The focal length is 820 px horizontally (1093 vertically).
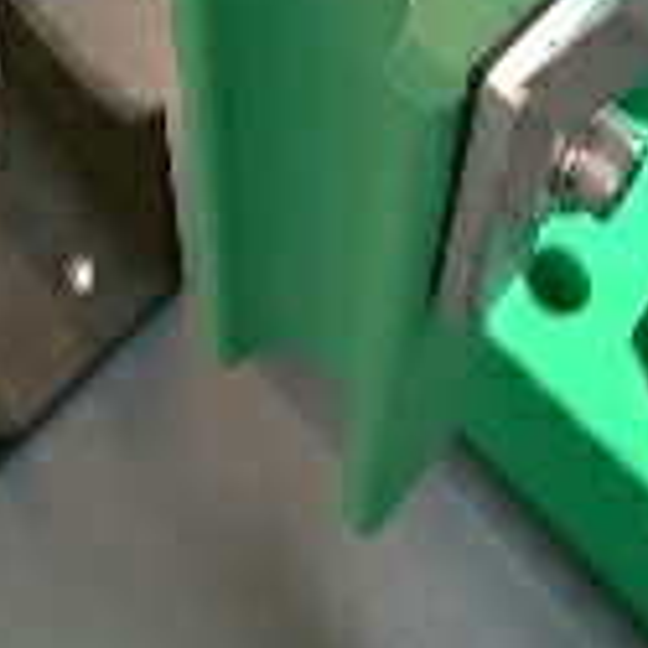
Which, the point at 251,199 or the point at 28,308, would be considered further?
the point at 28,308

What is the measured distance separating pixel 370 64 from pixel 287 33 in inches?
0.67

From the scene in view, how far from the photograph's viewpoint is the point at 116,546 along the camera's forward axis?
0.904ft

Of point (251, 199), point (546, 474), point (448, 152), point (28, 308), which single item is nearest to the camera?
point (448, 152)

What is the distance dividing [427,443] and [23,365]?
6.70 inches

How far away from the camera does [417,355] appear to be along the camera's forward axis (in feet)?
0.523

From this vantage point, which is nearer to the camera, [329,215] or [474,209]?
[474,209]

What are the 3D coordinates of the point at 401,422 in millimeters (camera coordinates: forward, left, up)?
(172, -16, -15)

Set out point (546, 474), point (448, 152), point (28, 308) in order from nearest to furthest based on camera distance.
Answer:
point (448, 152) → point (546, 474) → point (28, 308)

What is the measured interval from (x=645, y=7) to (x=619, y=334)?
0.181 metres

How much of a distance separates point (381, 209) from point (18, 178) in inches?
9.55

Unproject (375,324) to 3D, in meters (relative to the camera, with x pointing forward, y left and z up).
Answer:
(0.150, -0.009, 0.000)

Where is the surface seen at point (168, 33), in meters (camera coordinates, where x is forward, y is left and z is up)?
(0.383, 0.074, 0.104)

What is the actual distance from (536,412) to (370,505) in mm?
97

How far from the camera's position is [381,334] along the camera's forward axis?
0.151m

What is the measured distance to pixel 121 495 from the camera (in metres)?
0.284

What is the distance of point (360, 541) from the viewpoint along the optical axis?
282 mm

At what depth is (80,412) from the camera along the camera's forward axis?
0.970ft

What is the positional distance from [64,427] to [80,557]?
0.038m

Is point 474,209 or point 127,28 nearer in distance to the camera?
point 474,209

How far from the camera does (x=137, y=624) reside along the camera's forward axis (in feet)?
0.870

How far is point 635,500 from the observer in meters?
0.249

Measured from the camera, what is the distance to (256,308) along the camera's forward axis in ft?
0.656
